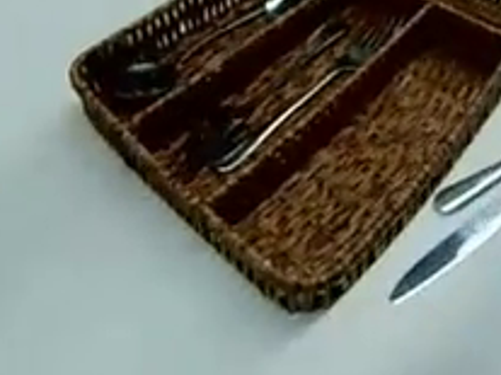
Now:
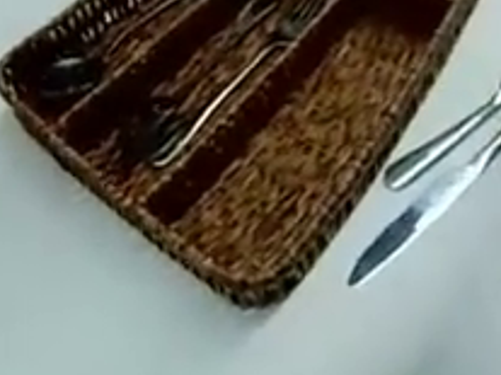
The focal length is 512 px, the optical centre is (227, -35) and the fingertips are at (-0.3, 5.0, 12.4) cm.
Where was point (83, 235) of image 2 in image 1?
[144, 229]
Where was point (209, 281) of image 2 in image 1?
[260, 284]
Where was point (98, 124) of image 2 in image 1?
[169, 126]
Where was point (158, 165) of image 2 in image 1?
[222, 171]
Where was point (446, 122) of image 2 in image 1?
[496, 155]
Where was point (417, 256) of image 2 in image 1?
[458, 279]
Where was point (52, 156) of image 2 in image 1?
[118, 153]
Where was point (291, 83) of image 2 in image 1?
[355, 106]
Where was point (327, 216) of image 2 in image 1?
[381, 231]
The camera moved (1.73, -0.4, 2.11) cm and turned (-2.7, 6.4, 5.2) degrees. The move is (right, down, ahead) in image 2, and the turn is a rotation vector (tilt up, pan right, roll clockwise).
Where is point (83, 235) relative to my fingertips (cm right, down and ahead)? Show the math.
In image 1: (144, 229)
Lens distortion: too large to triangulate
Depth by eye ≈ 28.7 cm
Right of the camera ≈ -9.3 cm
Down from the camera ≈ 17.4 cm
From the fingertips = (right, down, depth) - fingertips = (-9.3, 17.4, 28.7) - (-0.3, 5.0, 12.4) = (-9.0, 12.4, 16.3) cm
Is that point where the fingertips would close? no
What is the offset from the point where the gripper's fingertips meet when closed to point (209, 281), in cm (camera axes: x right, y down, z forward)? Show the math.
In image 1: (260, 284)
Lens distortion: large, but it has little effect on this depth
Without the rotation = (260, 284) rotated by (2.7, -6.4, -5.2) degrees = (230, 249)
Disparity in y = 249 - 281 = -32 px
Pixels from centre = 249 - (-35) = 284 px
Depth = (focal length · move down - pixels from centre · move ahead) / disparity = (512 · (-0.4) - 284 · 2.11) / (-32) = (-204.8 - 599.24) / (-32) = -804.04 / (-32) = 25.1 cm
Right of the camera ≈ -1.0 cm
Down from the camera ≈ 18.0 cm
From the fingertips = (right, down, depth) - fingertips = (-1.0, 18.0, 25.1) - (-0.3, 5.0, 12.4) = (-0.7, 13.0, 12.7) cm
Is that point where the fingertips would close? no
